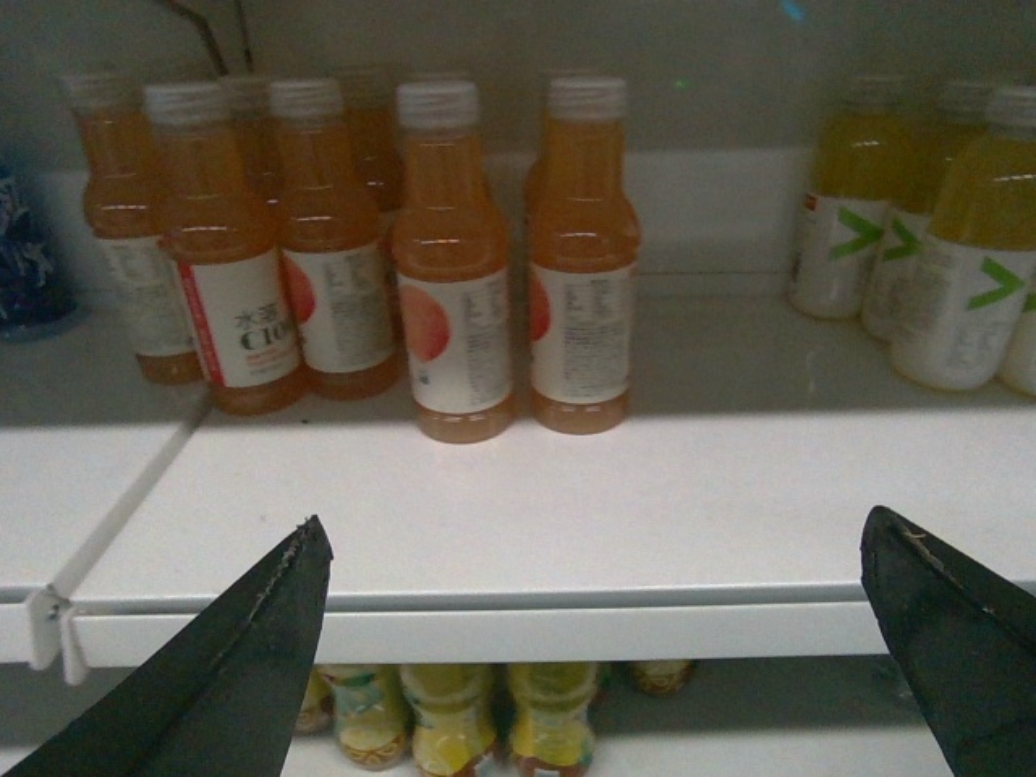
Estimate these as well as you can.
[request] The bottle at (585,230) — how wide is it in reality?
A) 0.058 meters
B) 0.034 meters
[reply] A
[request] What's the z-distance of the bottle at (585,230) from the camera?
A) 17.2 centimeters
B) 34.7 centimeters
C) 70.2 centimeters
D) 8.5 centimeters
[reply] B
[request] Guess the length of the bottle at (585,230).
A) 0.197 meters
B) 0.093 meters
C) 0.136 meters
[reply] A
